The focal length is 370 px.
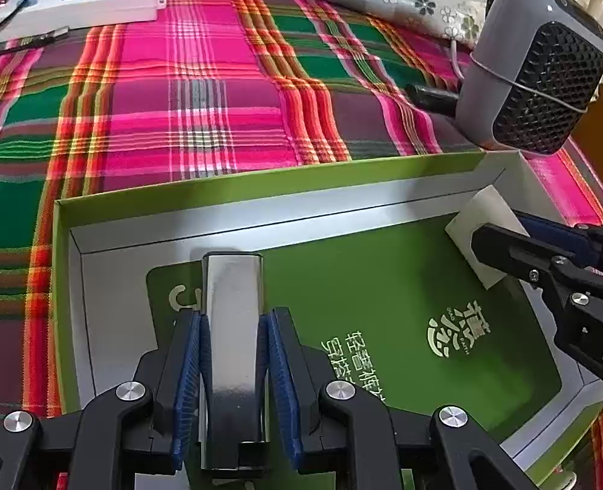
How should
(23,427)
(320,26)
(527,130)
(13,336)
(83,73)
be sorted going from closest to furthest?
(23,427) < (13,336) < (83,73) < (527,130) < (320,26)

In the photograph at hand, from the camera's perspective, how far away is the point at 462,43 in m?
0.344

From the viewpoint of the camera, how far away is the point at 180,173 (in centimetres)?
16.6

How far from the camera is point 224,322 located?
4.79 inches

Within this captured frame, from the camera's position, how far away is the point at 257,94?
205 millimetres

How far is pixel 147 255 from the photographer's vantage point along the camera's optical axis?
13.7 cm

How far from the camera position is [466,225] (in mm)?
172

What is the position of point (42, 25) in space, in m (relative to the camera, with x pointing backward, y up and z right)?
(-0.200, 0.174, -0.195)

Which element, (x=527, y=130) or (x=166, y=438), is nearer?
(x=166, y=438)

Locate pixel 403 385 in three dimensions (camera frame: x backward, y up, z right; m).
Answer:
(-0.139, -0.056, 0.043)

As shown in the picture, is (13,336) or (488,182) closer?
(13,336)

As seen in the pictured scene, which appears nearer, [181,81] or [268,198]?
[268,198]

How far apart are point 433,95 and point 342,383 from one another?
24.5 centimetres

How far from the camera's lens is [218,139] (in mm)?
183

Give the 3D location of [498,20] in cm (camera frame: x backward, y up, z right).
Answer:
(-17.8, 13.3, 13.1)

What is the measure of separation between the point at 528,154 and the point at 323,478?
26.2cm

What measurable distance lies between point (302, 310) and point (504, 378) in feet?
0.353

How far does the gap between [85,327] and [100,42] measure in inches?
8.47

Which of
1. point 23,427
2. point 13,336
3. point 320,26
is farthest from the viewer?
point 320,26

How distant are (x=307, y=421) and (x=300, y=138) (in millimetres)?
157

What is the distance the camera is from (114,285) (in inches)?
5.00

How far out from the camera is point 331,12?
326mm

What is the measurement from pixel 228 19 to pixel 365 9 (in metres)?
0.156
